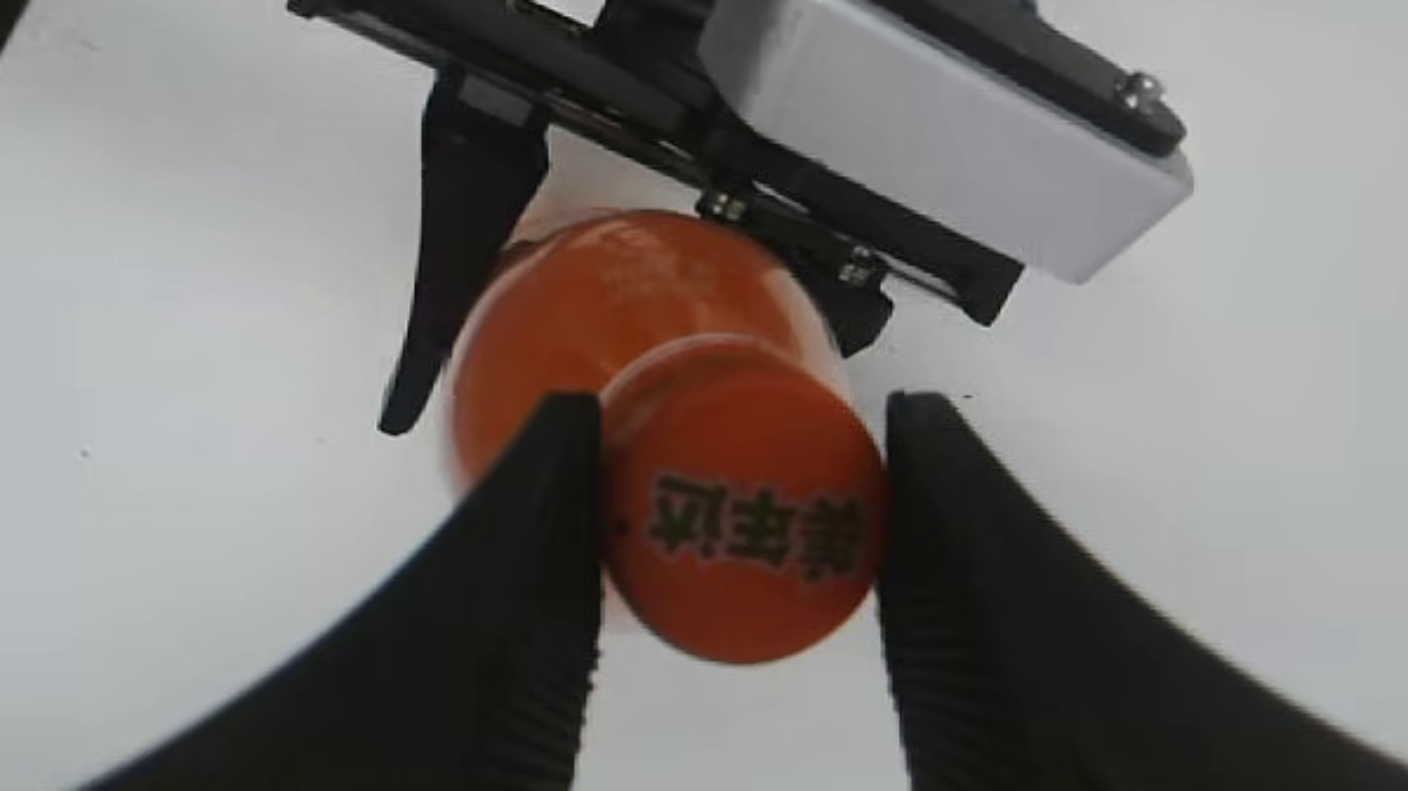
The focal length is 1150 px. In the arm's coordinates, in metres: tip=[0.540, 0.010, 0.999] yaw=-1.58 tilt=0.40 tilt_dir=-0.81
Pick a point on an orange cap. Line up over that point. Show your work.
Orange cap: at (749, 530)
Spot straight below the gripper: (747, 482)
Error right in the picture: about -0.004 m
Error up in the picture: about 0.000 m
Picture right, in the arm's axes = (cos(yaw), sin(yaw)) = (cos(-1.58), sin(-1.58)) = (-0.009, -1.000)
Picture up, in the arm's axes = (-sin(yaw), cos(yaw)) = (1.000, -0.009)
Move = error right * picture right + error up * picture up = -0.004 * (-0.009, -1.000) + 0.000 * (1.000, -0.009) = (0.000, 0.004) m
Goal = tip + move = (0.540, 0.010) + (0.000, 0.004) = (0.540, 0.014) m
Distance to move = sqrt(0.000^2 + 0.004^2) = 0.004 m
Lined up before the move (within 0.02 m)? 0.004 < 0.02, so yes
